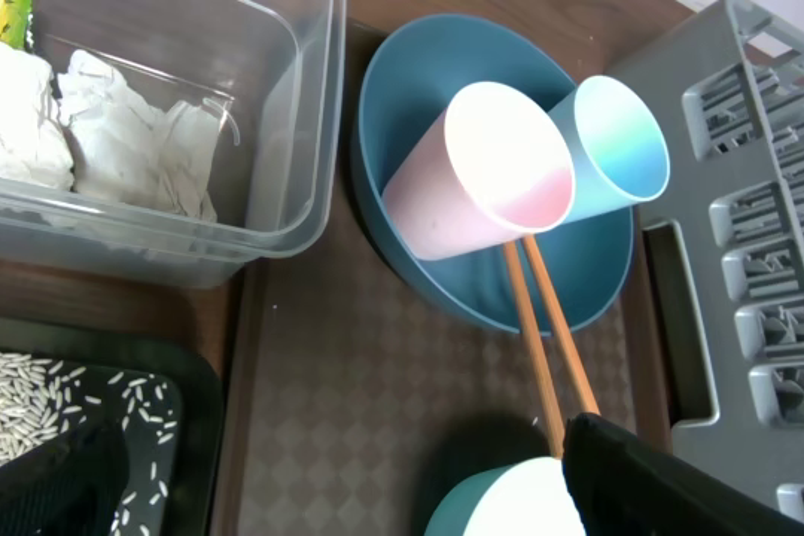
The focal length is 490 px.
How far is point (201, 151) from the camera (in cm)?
19.6
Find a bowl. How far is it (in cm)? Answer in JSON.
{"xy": [450, 51], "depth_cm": 31.2}
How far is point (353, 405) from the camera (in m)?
0.250
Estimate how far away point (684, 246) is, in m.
0.359
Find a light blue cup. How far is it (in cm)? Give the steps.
Location: (605, 121)
Edges: (601, 77), (619, 208)
Size in pixels = sqrt((619 - 601)^2 + (208 - 77)^2) = 132 px
Physical size ≈ 7.7 cm
Distance = focal length * physical size / size in pixels = 490 * 7.7 / 132 = 28.6 cm
